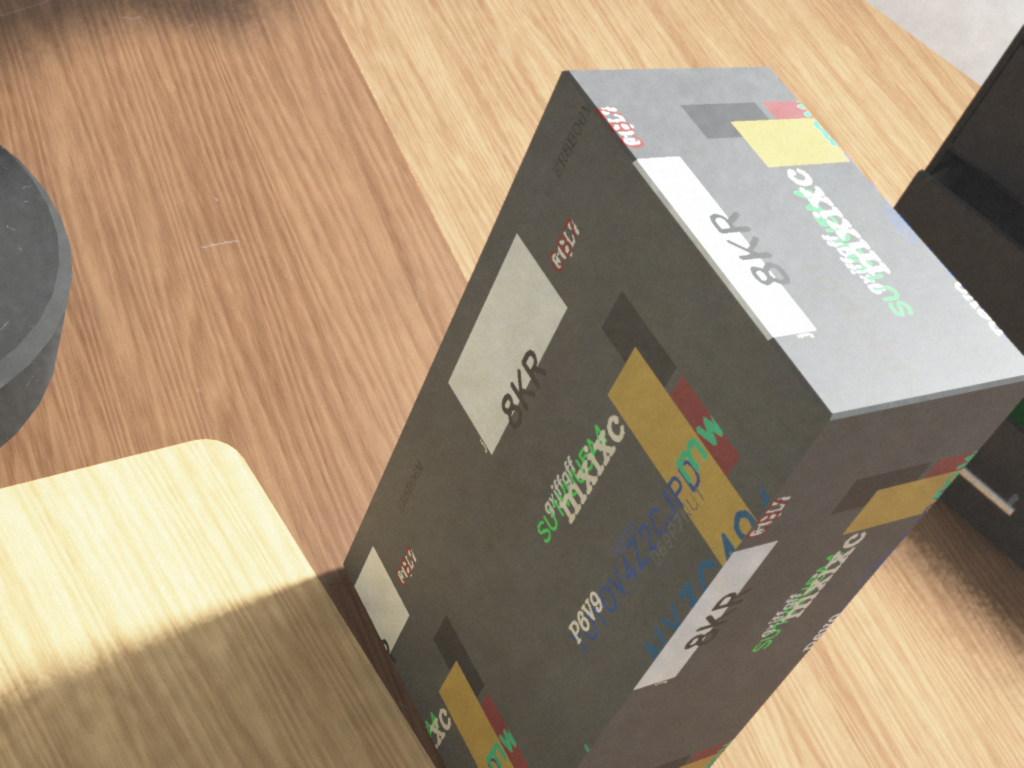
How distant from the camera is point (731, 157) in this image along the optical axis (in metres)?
0.298

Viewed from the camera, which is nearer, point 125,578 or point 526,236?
point 526,236

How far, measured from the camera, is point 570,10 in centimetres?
245.7

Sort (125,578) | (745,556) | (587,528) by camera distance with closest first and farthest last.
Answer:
(745,556) < (587,528) < (125,578)

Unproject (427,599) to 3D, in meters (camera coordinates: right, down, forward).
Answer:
(-0.021, 0.054, 0.373)

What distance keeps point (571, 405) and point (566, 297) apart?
0.89 inches

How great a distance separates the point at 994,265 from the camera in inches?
69.94

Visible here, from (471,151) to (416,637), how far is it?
1746mm

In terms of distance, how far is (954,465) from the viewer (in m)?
0.297

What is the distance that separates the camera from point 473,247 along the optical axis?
1936 millimetres

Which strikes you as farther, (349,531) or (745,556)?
(349,531)

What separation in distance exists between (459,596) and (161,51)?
27.7 cm

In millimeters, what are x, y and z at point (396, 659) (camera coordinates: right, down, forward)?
(-30, 72, 391)

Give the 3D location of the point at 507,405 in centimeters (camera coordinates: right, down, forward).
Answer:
(-0.1, 0.5, 33.2)

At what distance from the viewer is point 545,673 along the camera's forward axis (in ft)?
1.094

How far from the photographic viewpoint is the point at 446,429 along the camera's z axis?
35.5cm

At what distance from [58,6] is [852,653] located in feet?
4.353

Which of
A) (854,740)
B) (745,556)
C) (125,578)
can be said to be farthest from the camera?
(854,740)

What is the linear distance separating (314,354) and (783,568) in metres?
0.209

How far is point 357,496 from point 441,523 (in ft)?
0.238

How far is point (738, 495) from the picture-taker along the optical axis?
0.273m

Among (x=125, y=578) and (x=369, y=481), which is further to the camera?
(x=369, y=481)

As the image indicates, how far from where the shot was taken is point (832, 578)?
0.314 meters
